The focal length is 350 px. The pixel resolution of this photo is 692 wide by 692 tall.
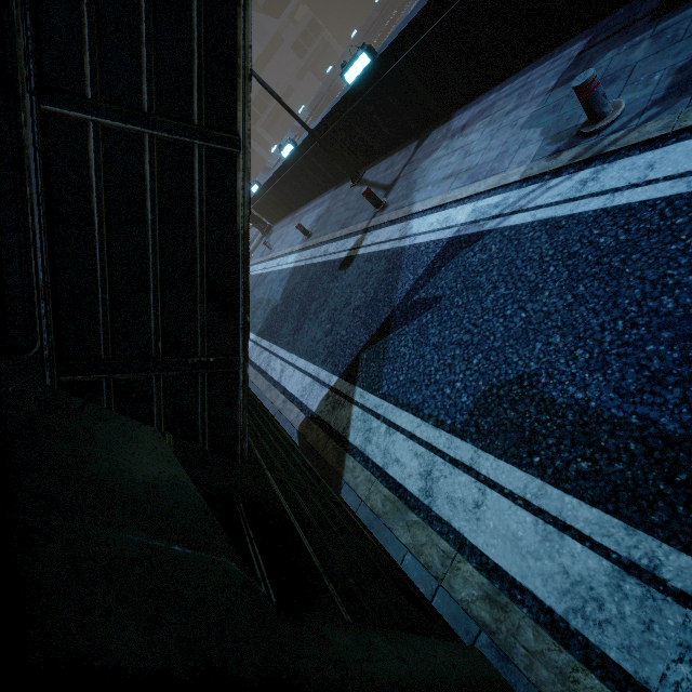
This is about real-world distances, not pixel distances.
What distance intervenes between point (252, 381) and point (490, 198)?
6.72m

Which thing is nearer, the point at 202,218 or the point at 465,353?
the point at 202,218

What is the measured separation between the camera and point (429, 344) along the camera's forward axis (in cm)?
447

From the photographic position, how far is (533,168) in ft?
15.5

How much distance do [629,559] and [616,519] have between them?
0.22m

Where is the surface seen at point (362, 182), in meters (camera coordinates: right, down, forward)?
(0.54, -5.31, 11.21)

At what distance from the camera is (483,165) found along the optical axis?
19.2ft

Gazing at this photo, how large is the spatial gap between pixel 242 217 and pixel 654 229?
3.60m

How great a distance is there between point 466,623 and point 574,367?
214 cm

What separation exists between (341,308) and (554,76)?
17.3 feet

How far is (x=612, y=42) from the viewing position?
4.93 meters

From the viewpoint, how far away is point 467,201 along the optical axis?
5688 mm

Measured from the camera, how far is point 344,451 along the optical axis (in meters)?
4.60

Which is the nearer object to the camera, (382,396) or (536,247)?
(536,247)

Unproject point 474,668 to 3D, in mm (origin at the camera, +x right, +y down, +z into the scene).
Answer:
(321, 810, 868)

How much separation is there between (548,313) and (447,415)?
1425 millimetres

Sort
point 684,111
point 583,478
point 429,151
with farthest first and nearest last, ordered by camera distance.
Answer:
point 429,151, point 684,111, point 583,478

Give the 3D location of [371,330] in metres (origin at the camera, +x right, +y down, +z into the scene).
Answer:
(0.43, -0.26, 5.79)

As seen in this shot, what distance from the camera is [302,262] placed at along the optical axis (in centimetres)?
1167

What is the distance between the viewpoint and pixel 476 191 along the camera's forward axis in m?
5.54

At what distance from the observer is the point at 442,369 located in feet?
13.3

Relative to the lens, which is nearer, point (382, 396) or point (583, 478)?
point (583, 478)

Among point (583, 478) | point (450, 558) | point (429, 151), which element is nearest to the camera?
point (583, 478)
